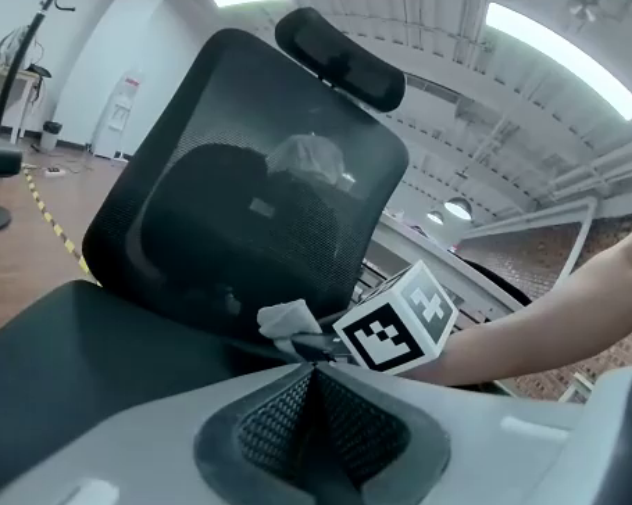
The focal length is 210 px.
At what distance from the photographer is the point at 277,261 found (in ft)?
1.134

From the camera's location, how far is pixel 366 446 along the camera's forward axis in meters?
0.063

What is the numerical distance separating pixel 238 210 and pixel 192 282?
13.7 cm

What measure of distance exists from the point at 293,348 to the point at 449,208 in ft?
13.060

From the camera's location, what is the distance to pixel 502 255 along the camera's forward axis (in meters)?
3.222

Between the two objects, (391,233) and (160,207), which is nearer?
(160,207)

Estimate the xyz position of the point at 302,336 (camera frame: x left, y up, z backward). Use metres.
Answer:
(0.018, -0.110, -0.260)

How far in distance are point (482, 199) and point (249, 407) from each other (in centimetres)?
580.0

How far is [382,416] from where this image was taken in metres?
0.060

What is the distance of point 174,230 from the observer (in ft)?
0.891

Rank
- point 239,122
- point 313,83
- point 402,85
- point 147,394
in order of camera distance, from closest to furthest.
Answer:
1. point 147,394
2. point 239,122
3. point 313,83
4. point 402,85

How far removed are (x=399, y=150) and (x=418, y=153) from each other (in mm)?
4636

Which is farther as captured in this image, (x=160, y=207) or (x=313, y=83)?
(x=313, y=83)

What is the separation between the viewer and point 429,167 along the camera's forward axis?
4421mm

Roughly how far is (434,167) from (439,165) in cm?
19.0

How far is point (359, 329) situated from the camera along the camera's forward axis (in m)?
0.163

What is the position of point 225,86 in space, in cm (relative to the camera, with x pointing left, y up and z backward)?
(15.6, 29.7, -29.9)

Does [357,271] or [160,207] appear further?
[357,271]

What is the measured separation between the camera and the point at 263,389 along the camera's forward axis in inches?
3.01

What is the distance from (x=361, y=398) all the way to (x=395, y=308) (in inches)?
3.37

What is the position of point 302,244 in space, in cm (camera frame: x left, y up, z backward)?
(2.4, 1.4, -36.3)

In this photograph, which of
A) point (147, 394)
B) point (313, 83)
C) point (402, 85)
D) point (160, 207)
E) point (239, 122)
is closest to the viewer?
point (147, 394)

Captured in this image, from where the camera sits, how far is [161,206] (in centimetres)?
25.7
